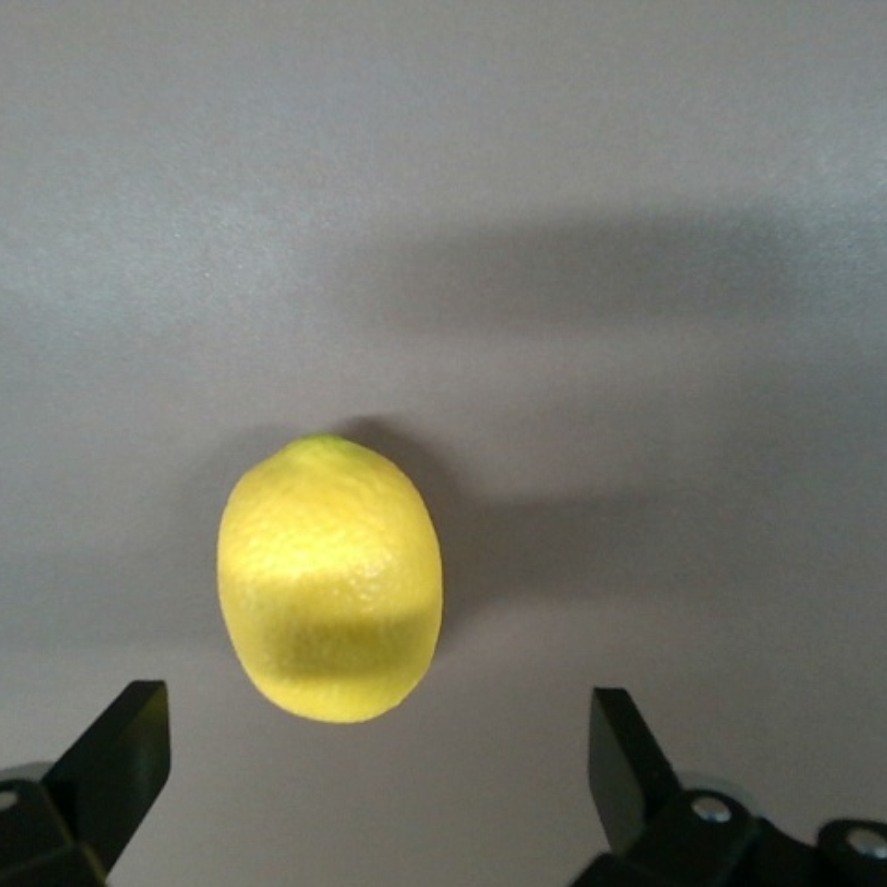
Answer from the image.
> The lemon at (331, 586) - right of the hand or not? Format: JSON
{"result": false}
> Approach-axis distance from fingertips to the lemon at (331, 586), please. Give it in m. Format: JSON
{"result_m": 0.025}
